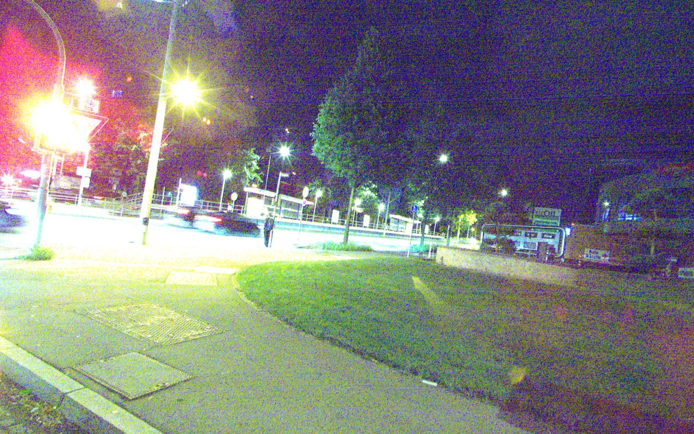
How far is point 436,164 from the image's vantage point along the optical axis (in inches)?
1332

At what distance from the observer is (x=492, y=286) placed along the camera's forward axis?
260 inches

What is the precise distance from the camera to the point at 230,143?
55236 millimetres

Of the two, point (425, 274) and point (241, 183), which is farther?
point (241, 183)

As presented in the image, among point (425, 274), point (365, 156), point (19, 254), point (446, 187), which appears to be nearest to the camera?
point (425, 274)

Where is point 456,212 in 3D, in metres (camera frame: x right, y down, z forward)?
(12.71, -0.52, 44.88)

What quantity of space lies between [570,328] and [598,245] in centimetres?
6085

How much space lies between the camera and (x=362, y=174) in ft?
77.4

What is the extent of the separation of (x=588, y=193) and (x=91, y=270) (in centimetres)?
6459

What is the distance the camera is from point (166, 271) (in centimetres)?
836

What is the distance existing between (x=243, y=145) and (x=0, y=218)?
47466 millimetres

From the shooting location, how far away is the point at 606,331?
16.9 ft

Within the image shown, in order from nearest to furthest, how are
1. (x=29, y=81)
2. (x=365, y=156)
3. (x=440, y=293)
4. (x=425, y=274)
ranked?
1. (x=440, y=293)
2. (x=425, y=274)
3. (x=365, y=156)
4. (x=29, y=81)

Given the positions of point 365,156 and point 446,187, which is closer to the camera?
point 365,156

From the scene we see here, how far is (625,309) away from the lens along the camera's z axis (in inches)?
240

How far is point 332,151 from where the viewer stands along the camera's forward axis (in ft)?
81.7

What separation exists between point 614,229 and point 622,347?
54155 mm

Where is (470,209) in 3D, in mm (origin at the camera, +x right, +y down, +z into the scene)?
(13204, -736, 41607)

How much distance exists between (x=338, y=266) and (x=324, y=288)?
90.0 inches

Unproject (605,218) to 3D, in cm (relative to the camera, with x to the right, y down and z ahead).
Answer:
(3495, 15, 5277)

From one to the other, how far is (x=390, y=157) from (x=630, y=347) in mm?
19231

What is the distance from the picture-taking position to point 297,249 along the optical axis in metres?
20.2
